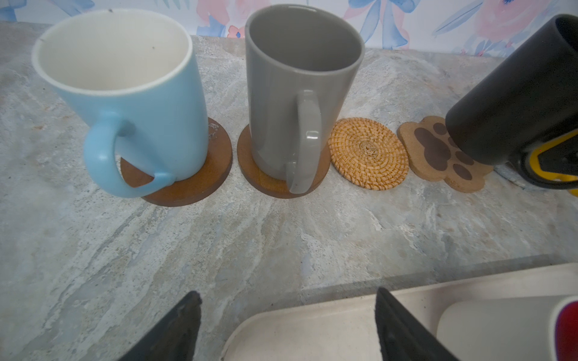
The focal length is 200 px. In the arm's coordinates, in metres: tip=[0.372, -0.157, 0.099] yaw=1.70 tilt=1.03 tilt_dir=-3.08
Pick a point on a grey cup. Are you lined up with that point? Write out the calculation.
Grey cup: pixel (306, 49)
Going straight down, the gripper lands at: (272, 310)
Error right in the image ≈ 0.019 m
Error up in the image ≈ 0.174 m
Image right, in the arm's axes = (cos(yaw), sin(yaw)) = (cos(1.70), sin(1.70)) = (-0.129, 0.992)
Image up, in the arm's axes = (-sin(yaw), cos(yaw)) = (-0.992, -0.129)
Move = error right * image right + error up * image up = 0.019 * (-0.129, 0.992) + 0.174 * (-0.992, -0.129) = (-0.175, -0.004) m
Goal = tip + move = (0.372, -0.157) + (-0.175, -0.004) = (0.197, -0.161) m
Length of the move = sqrt((-0.175)^2 + (-0.004)^2) = 0.175 m
Lined up (within 0.02 m)? 0.175 >= 0.02, so no
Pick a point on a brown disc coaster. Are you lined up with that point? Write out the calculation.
Brown disc coaster: pixel (187, 191)
Going straight down, the gripper lands at: (272, 310)
Error right in the image ≈ -0.084 m
Error up in the image ≈ 0.094 m
Image right, in the arm's axes = (cos(yaw), sin(yaw)) = (cos(1.70), sin(1.70)) = (-0.129, 0.992)
Image up, in the arm's axes = (-sin(yaw), cos(yaw)) = (-0.992, -0.129)
Move = error right * image right + error up * image up = -0.084 * (-0.129, 0.992) + 0.094 * (-0.992, -0.129) = (-0.082, -0.095) m
Goal = tip + move = (0.372, -0.157) + (-0.082, -0.095) = (0.290, -0.252) m
Length of the move = sqrt((-0.082)^2 + (-0.095)^2) = 0.125 m
Lined up (within 0.02 m)? 0.125 >= 0.02, so no
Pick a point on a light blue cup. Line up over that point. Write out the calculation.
Light blue cup: pixel (117, 62)
Going straight down, the gripper lands at: (272, 310)
Error right in the image ≈ -0.125 m
Error up in the image ≈ 0.149 m
Image right, in the arm's axes = (cos(yaw), sin(yaw)) = (cos(1.70), sin(1.70)) = (-0.129, 0.992)
Image up, in the arm's axes = (-sin(yaw), cos(yaw)) = (-0.992, -0.129)
Move = error right * image right + error up * image up = -0.125 * (-0.129, 0.992) + 0.149 * (-0.992, -0.129) = (-0.132, -0.143) m
Goal = tip + move = (0.372, -0.157) + (-0.132, -0.143) = (0.240, -0.300) m
Length of the move = sqrt((-0.132)^2 + (-0.143)^2) = 0.195 m
Lined up before moving (within 0.02 m)? 0.195 >= 0.02, so no
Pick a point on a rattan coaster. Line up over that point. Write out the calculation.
Rattan coaster: pixel (368, 151)
Going straight down, the gripper lands at: (272, 310)
Error right in the image ≈ 0.118 m
Error up in the image ≈ 0.163 m
Image right, in the arm's axes = (cos(yaw), sin(yaw)) = (cos(1.70), sin(1.70)) = (-0.129, 0.992)
Image up, in the arm's axes = (-sin(yaw), cos(yaw)) = (-0.992, -0.129)
Move = error right * image right + error up * image up = 0.118 * (-0.129, 0.992) + 0.163 * (-0.992, -0.129) = (-0.177, 0.096) m
Goal = tip + move = (0.372, -0.157) + (-0.177, 0.096) = (0.195, -0.061) m
Length of the move = sqrt((-0.177)^2 + 0.096^2) = 0.201 m
Lined up before moving (within 0.02 m)? 0.201 >= 0.02, so no
